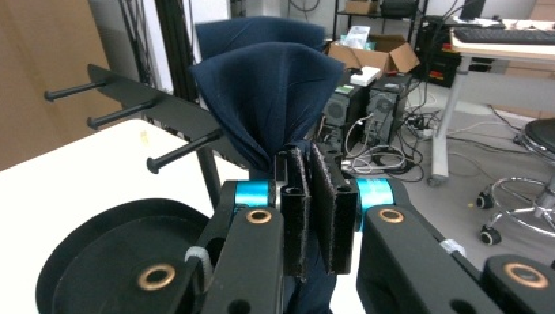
Operator: Does the spot at (520, 84) or the black pegged rack at (155, 109) sit farther from the camera? Reply in plain English.
Robot: Of the spot at (520, 84) and the black pegged rack at (155, 109), the one with the larger depth is the spot at (520, 84).
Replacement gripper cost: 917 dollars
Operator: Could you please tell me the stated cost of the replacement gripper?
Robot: 917 dollars
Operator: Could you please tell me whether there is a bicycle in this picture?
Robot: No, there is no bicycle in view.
Operator: distance camera the spot at (532, 37)
(in m) Reply in plain English.
Robot: From the viewpoint of this photo, the spot at (532, 37) is 1.031m away.
Operator: which one is more distant the spot at (391, 63) or the spot at (465, 80)
Reply in plain English.
Robot: Comparing the spot at (465, 80) and the spot at (391, 63), the more distant object is the spot at (391, 63).
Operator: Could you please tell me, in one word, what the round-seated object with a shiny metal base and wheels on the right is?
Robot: Stool
Operator: If I'm looking through this camera, how far away is the spot at (48, 253)? (in m) Reply in plain English.
Robot: From the viewpoint of this photo, the spot at (48, 253) is 0.316m away.
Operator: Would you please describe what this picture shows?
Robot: A robotic gripper is holding a piece of dark blue fabric beside a black rack with pegs, with a white table and a cluttered room of boxes and cables around it.
